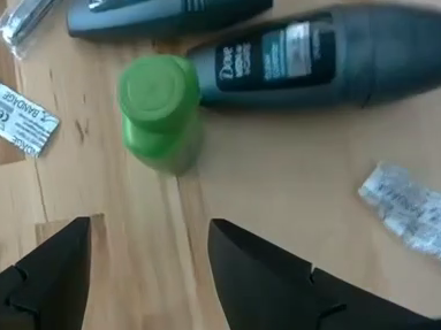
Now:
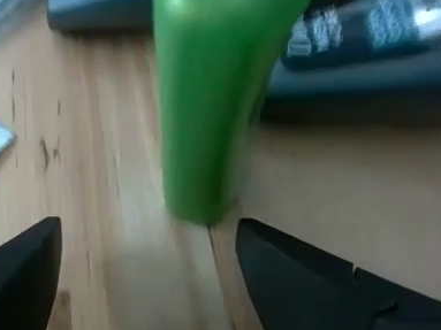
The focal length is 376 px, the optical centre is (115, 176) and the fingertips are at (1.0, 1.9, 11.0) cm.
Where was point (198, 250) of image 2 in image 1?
[170, 189]
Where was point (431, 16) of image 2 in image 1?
[295, 65]
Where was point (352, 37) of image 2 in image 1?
[254, 72]
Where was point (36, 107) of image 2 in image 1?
[69, 97]
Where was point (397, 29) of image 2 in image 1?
[277, 71]
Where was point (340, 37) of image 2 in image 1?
[247, 71]
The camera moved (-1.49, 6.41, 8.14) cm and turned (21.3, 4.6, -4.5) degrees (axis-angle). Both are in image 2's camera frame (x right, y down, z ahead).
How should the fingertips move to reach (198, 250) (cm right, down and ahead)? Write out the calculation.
Match in image 1: (170, 189)
Lens distortion: small
Without the rotation = (170, 189) rotated by (-21.3, -4.6, 4.5) degrees = (136, 341)
Shift in y = 341 - 250 = 91 px
Pixels from centre = 341 - 176 = 165 px
Depth = (focal length * move down - pixels from centre * move ahead) / shift = (376 * 6.41 - 165 * 8.14) / 91 = (2410.16 - 1343.1) / 91 = 1067.06 / 91 = 11.7 cm
Right of the camera = (x - centre x) * depth / focal length = (198 - 115) * 11.7 / 376 = 2.6 cm
Down from the camera = (y - centre y) * depth / focal length = (250 - 176) * 11.7 / 376 = 2.3 cm
From the fingertips = (right, down, depth) - fingertips = (2.6, 2.3, 11.7) - (1.0, 1.9, 11.0) = (1.6, 0.4, 0.7) cm
If I closed now, would that point be between the fingertips? maybe
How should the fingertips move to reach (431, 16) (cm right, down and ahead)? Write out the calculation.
Match in image 1: (295, 65)
Lens distortion: small
Without the rotation = (295, 65) rotated by (-21.3, -4.6, 4.5) degrees = (256, 221)
Shift in y = 221 - 16 = 205 px
Pixels from centre = 221 - 176 = 45 px
Depth = (focal length * move down - pixels from centre * move ahead) / shift = (376 * 6.41 - 45 * 8.14) / 205 = (2410.16 - 366.3) / 205 = 2043.86 / 205 = 10.0 cm
Right of the camera ≈ 8.5 cm
Down from the camera ≈ -4.3 cm
From the fingertips = (right, down, depth) - fingertips = (8.5, -4.3, 10.0) - (1.0, 1.9, 11.0) = (7.5, -6.2, -1.0) cm
If I closed now, would that point be between the fingertips? no
